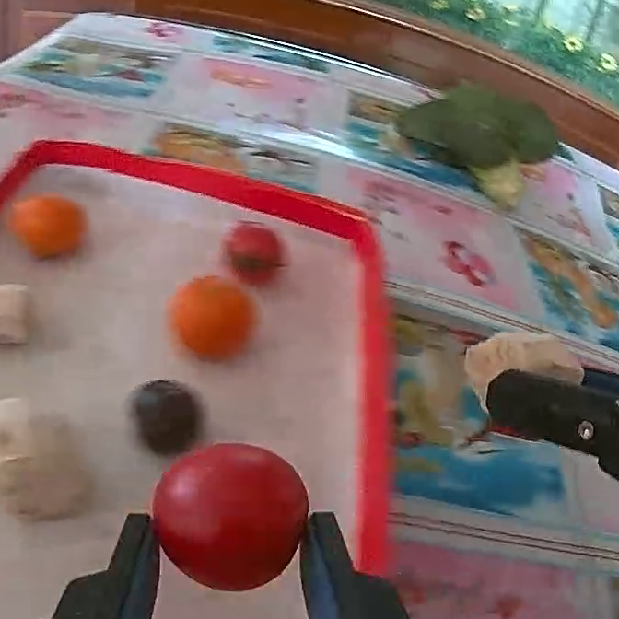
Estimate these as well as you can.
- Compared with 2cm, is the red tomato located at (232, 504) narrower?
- No.
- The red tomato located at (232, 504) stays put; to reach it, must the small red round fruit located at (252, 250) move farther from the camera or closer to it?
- Closer.
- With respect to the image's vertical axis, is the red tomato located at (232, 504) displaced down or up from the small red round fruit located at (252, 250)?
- Down.
